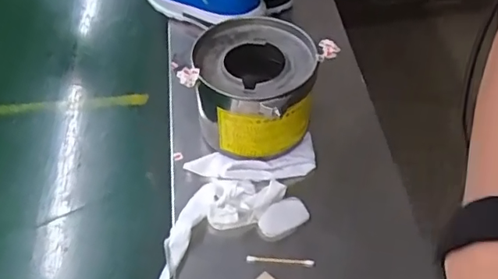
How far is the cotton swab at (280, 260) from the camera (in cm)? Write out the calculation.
Endpoints: (245, 258), (314, 263)
Actual span ≈ 7.3 cm
Span in the image = √((314 − 245)² + (263 − 258)²) = 69 px
Focal length ≈ 520 px
Distance from the camera = focal length × actual span / span in the image = 520 × 7.3 / 69 = 55.0 cm
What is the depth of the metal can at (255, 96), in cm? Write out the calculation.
Endpoints: (254, 16), (254, 158)
Actual span ≈ 17.1 cm
Span in the image = 158 − 16 = 142 px
Distance from the camera = focal length × actual span / span in the image = 520 × 17.1 / 142 = 62.6 cm
